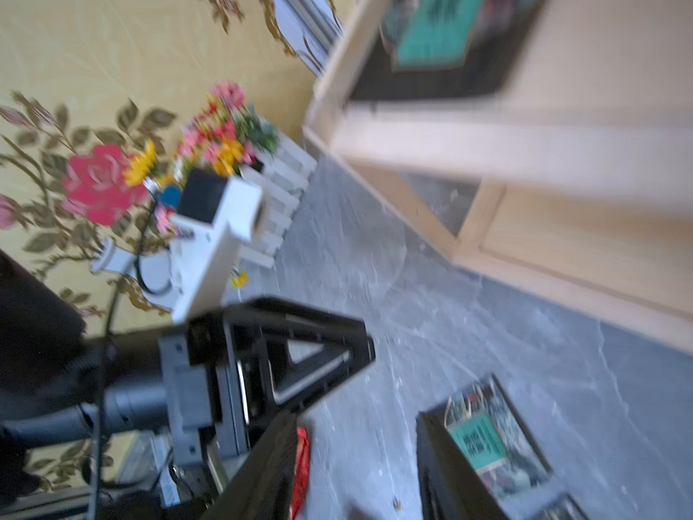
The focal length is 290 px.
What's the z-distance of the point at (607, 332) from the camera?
0.23 m
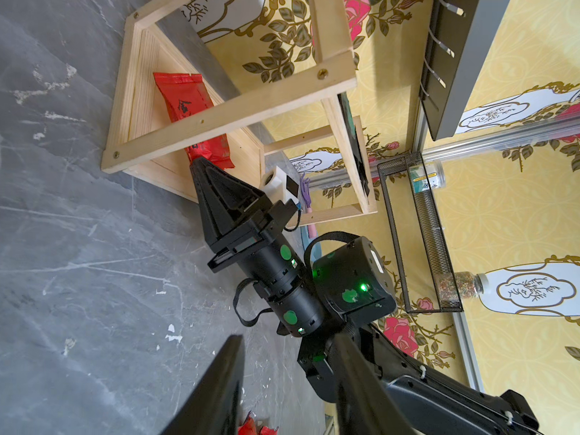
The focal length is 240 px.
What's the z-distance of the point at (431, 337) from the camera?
0.73 m
